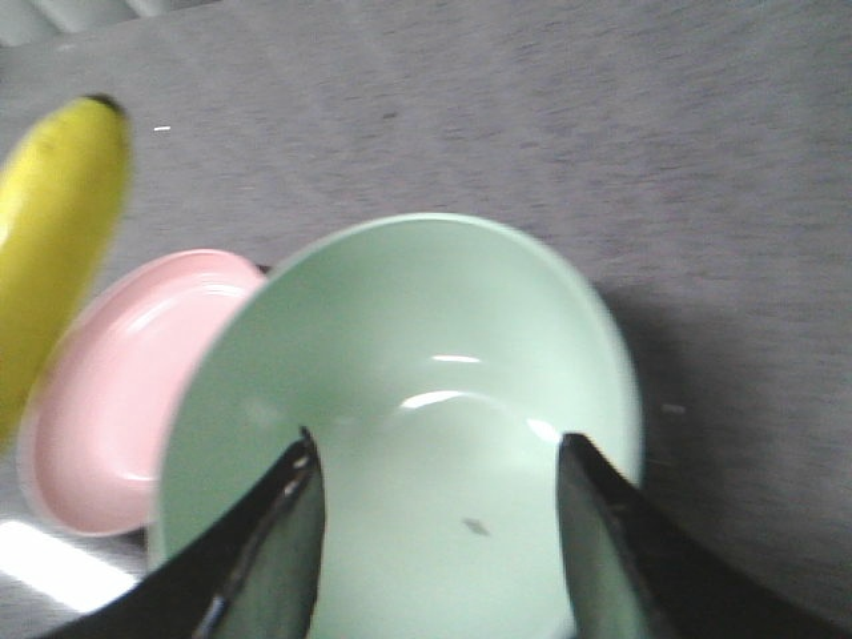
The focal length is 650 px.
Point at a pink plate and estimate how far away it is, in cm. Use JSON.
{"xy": [99, 420], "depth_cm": 44.7}
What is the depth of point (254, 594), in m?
0.08
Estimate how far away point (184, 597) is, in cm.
7.0
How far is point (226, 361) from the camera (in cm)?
30.5
